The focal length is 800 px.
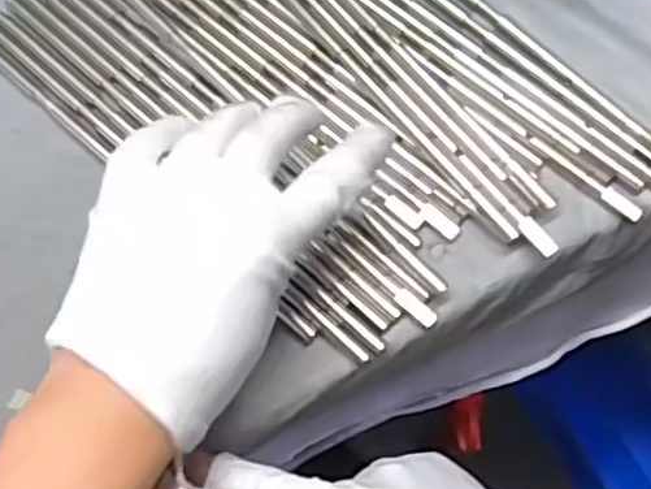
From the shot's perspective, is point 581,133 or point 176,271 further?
point 581,133

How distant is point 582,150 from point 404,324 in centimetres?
12.1

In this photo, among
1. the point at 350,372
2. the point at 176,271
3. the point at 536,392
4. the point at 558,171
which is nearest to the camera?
the point at 176,271

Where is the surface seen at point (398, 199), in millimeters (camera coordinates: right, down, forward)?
(32, -21, 377)

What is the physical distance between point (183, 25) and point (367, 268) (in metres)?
0.16

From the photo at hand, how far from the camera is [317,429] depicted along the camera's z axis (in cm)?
42.8

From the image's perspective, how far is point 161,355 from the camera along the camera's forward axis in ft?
0.87

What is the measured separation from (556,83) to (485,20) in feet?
0.16

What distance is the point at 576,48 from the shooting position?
1.371 ft

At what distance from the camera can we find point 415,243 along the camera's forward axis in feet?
1.22

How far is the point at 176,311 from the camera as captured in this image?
27.1 centimetres

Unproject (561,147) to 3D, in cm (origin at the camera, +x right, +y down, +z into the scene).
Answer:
(10.9, -4.6, 39.2)

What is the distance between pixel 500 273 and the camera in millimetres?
373

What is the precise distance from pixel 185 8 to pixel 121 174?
0.14m

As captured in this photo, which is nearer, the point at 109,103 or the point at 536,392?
the point at 109,103

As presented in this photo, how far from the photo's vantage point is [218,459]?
323mm

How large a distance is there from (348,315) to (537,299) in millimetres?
107

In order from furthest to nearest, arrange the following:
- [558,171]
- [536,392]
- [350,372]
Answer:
[536,392] > [558,171] > [350,372]

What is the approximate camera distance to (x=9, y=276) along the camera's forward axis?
35.4 centimetres

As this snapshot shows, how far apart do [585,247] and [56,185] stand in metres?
0.25

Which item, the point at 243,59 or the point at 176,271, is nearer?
the point at 176,271

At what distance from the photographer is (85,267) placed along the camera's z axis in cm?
28.3

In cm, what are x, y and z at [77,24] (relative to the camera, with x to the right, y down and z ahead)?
(-12.9, -11.5, 39.9)
